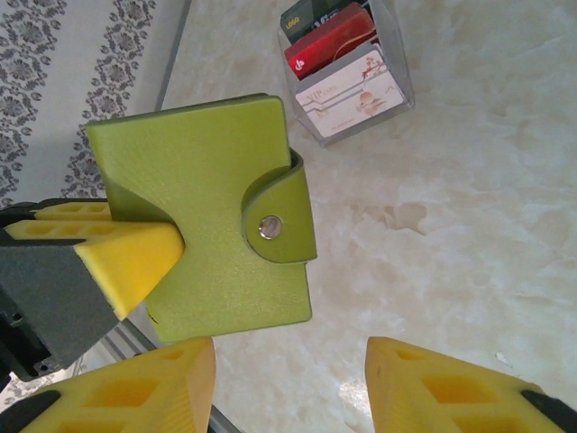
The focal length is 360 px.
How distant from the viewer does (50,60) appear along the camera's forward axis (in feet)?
1.89

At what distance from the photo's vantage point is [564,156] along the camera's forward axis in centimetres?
24.4

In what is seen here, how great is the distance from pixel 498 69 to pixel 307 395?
0.34 meters

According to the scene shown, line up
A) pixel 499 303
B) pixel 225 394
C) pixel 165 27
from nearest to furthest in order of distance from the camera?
pixel 499 303
pixel 225 394
pixel 165 27

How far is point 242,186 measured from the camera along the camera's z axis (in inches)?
5.77

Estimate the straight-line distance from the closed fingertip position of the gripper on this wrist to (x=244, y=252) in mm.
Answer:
70

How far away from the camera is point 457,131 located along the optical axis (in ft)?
0.97

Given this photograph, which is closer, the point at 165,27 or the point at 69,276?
the point at 69,276

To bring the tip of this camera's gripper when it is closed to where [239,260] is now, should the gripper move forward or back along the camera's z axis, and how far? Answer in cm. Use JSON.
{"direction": "forward", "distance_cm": 6.5}

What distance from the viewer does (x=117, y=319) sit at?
0.453ft

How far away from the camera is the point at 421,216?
0.30 metres

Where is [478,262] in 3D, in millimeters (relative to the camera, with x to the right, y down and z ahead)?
(144, 32, 269)

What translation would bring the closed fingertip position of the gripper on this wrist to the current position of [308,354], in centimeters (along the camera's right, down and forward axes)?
(1.9, 9.9, 26.0)

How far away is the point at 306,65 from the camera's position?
1.130 feet

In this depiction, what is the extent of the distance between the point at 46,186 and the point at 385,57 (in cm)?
59.3

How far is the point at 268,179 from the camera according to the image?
14.6cm

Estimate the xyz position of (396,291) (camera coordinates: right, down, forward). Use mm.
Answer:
(93, 62, 307)

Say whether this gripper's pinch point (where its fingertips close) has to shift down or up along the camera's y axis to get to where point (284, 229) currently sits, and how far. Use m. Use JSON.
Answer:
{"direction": "up", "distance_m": 0.031}

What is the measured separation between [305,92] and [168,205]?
23.9cm

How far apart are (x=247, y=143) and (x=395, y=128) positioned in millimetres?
233

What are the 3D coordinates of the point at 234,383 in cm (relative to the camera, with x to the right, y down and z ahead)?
(-6.3, 19.1, 41.3)

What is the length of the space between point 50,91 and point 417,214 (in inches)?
24.23

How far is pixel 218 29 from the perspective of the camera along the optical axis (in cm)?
56.9

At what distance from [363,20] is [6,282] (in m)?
0.31

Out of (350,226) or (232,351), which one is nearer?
(350,226)

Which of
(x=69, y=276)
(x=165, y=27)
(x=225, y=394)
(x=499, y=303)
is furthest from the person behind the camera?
(x=165, y=27)

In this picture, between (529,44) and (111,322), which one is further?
(529,44)
